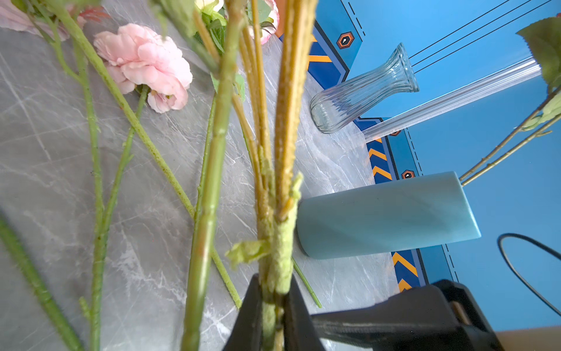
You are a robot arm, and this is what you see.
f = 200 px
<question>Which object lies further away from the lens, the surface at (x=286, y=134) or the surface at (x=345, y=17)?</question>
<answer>The surface at (x=345, y=17)</answer>
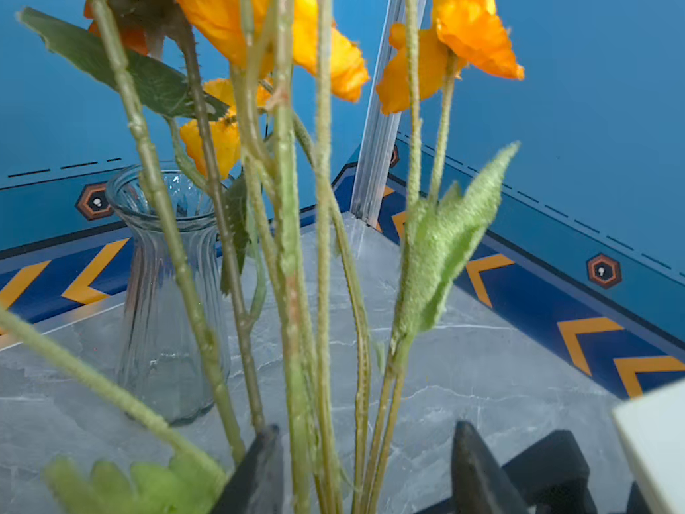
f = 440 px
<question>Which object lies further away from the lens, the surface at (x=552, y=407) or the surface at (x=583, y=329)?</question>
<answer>The surface at (x=583, y=329)</answer>
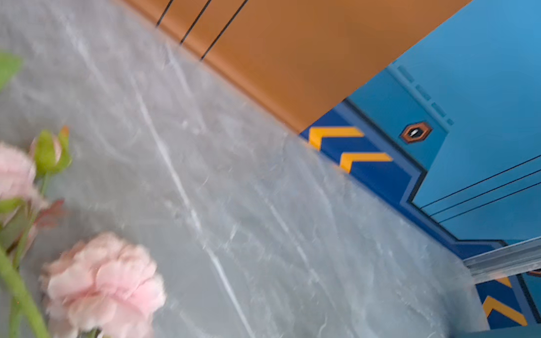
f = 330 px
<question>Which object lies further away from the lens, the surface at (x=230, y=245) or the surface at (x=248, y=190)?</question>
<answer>The surface at (x=248, y=190)</answer>
